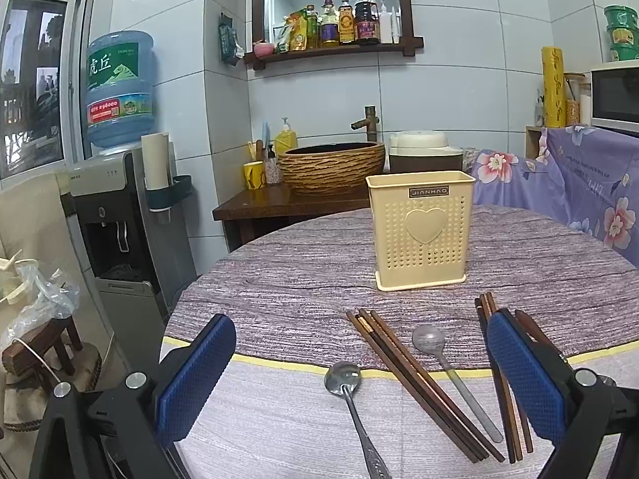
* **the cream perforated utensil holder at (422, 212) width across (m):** 0.133
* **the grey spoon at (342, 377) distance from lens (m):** 0.285
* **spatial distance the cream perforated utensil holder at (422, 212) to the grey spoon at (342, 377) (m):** 0.227
